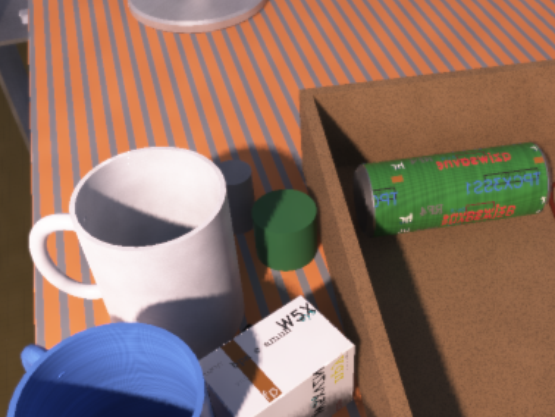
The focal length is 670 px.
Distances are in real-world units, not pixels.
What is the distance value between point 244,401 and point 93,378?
7.7 centimetres

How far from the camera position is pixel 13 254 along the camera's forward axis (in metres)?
1.83

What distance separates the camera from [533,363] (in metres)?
0.40

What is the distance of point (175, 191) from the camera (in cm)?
43.4

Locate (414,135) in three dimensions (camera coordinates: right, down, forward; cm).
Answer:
(11.0, -5.8, 54.0)

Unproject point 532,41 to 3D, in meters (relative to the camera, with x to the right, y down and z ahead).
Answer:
(0.258, -0.168, 0.682)

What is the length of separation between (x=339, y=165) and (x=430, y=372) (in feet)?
0.67

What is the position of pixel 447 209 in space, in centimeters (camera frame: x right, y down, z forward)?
(11.8, 0.0, 46.1)

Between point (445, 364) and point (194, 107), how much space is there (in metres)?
0.34

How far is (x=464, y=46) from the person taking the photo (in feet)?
2.24

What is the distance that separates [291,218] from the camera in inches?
18.12

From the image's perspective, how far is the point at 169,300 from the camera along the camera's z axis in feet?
1.25

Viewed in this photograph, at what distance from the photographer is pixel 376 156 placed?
54.9 cm

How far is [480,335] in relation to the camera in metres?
0.42

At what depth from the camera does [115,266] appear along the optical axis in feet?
1.19
